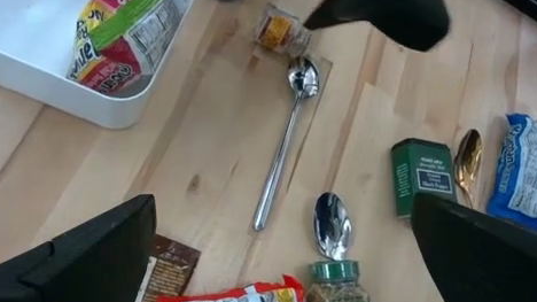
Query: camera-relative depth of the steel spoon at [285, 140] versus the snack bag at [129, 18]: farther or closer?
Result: Farther.
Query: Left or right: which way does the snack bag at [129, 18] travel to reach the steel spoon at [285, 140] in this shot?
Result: Right.
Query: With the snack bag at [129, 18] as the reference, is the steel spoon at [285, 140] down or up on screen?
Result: Down.
